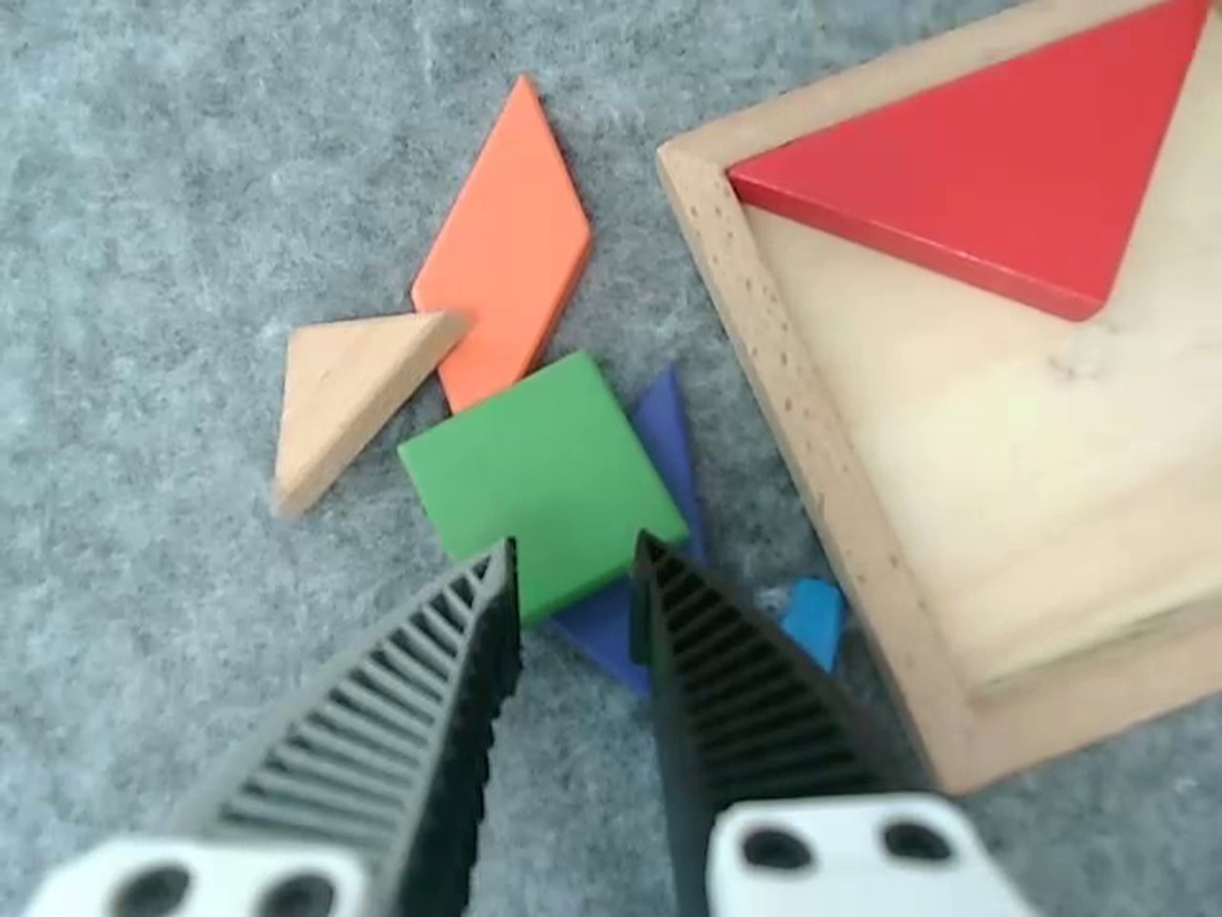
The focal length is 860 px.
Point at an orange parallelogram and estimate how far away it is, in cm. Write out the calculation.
Position in the image: (508, 251)
Edges: (446, 221), (575, 288)
Apparent span = √((575 - 446)² + (288 - 221)²) = 145 px
Actual span ≈ 2.7 cm
Depth = focal length × actual span / apparent span = 860 × 2.7 / 145 = 16.0 cm
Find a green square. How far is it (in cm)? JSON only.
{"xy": [535, 480], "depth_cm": 13.7}
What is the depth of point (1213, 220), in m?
0.16
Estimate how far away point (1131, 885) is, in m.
0.14
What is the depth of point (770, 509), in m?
0.15
